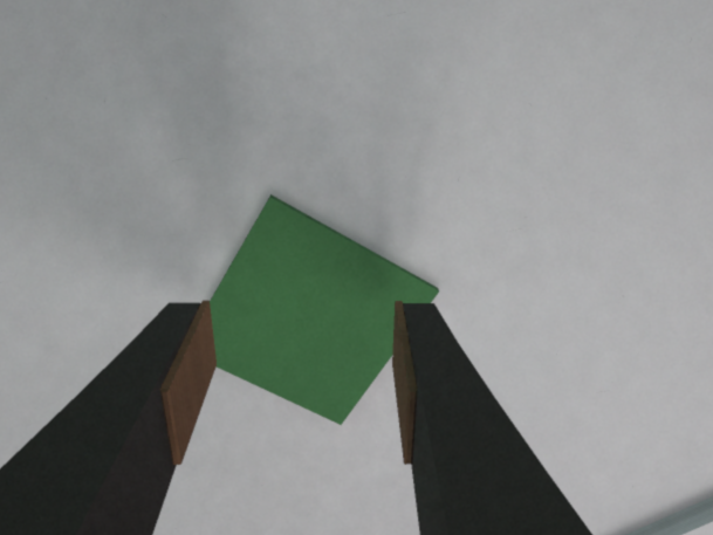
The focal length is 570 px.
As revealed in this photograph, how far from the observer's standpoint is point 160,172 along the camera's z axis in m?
0.14

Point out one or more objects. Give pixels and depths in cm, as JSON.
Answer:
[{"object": "tile", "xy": [309, 311], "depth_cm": 15.2}, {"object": "tray", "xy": [411, 157], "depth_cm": 13.8}]

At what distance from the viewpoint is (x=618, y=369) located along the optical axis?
0.545ft

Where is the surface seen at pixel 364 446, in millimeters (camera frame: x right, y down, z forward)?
(2, 54, 174)

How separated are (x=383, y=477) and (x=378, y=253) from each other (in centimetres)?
7.6

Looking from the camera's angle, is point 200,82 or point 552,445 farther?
point 552,445

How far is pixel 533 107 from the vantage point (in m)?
0.14

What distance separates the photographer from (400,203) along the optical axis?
14.3 centimetres

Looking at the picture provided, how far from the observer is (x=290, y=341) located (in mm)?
155

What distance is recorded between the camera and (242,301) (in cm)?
15.0

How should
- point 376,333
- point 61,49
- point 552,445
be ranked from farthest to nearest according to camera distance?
point 552,445 > point 376,333 > point 61,49

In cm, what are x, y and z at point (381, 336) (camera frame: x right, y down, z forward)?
(0.7, 1.9, 15.6)

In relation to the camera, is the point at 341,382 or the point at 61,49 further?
the point at 341,382

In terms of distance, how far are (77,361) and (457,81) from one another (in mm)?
125

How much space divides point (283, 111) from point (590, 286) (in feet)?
0.30

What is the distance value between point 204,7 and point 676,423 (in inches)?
6.88

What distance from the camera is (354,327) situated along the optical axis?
0.15 meters

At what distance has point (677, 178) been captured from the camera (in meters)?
0.14
